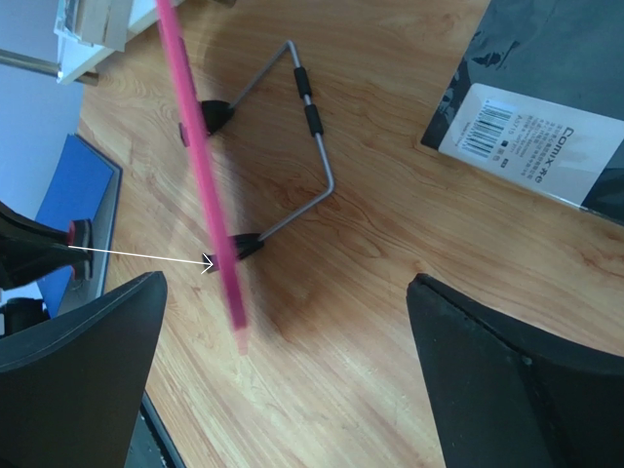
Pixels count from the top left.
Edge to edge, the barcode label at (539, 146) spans 4.3 cm.
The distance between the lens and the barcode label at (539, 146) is 20.8 cm.
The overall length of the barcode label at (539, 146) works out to 7.9 cm.
